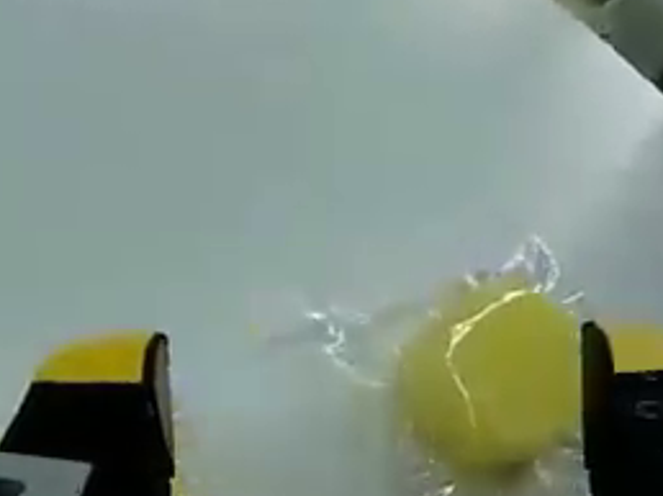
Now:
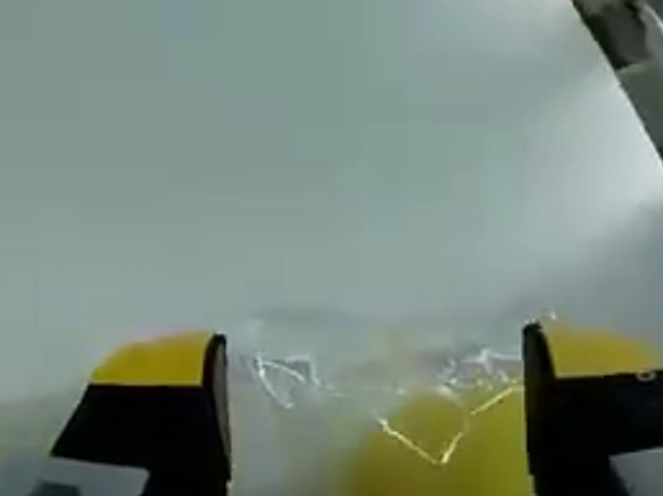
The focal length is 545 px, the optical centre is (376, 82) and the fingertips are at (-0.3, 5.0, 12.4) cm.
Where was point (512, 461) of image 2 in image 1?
[551, 349]
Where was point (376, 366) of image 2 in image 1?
[409, 300]
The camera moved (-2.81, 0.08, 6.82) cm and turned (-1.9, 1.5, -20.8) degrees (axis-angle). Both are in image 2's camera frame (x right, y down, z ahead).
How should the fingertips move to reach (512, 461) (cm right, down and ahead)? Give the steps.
In image 1: (551, 349)
Lens distortion: too large to triangulate
Estimated depth ≈ 17.2 cm
Right of the camera ≈ 5.4 cm
Down from the camera ≈ 14.9 cm
From the fingertips = (right, down, depth) - fingertips = (5.4, 14.9, 17.2) - (-0.3, 5.0, 12.4) = (5.7, 9.9, 4.8) cm
Between the fingers? no
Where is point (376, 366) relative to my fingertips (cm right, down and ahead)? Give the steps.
In image 1: (409, 300)
Lens distortion: too large to triangulate
Estimated depth ≈ 16.3 cm
Right of the camera ≈ 0.0 cm
Down from the camera ≈ 9.4 cm
From the fingertips = (right, down, depth) - fingertips = (0.0, 9.4, 16.3) - (-0.3, 5.0, 12.4) = (0.3, 4.4, 3.9) cm
Between the fingers? no
